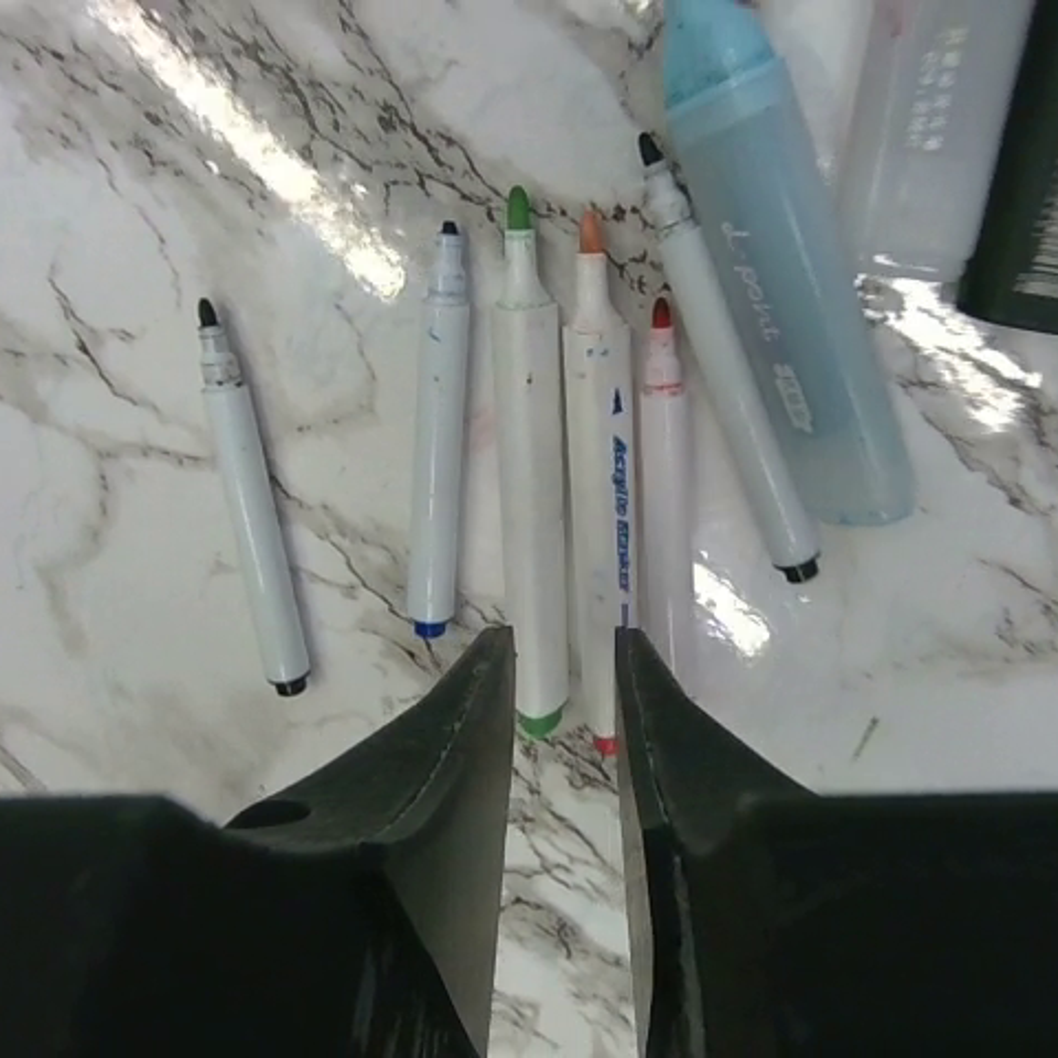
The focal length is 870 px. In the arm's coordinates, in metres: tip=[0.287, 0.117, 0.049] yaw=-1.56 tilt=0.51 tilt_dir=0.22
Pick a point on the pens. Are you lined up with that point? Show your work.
Pens: at (532, 508)
Going straight down, the gripper lands at: (588, 564)
Gap right in the picture ≈ -0.012 m
Gap up in the picture ≈ 0.013 m
Picture right, in the arm's axes = (cos(yaw), sin(yaw)) = (cos(-1.56), sin(-1.56)) = (0.011, -1.000)
Picture up, in the arm's axes = (-sin(yaw), cos(yaw)) = (1.000, 0.011)
Move = gap right × picture right + gap up × picture up = -0.012 × (0.011, -1.000) + 0.013 × (1.000, 0.011) = (0.013, 0.012) m
New position = tip + move = (0.287, 0.117) + (0.013, 0.012) = (0.300, 0.129) m
Distance to move = √(0.013² + 0.012²) = 0.018 m
Lined up (within 0.02 m)? 0.018 < 0.02, so yes
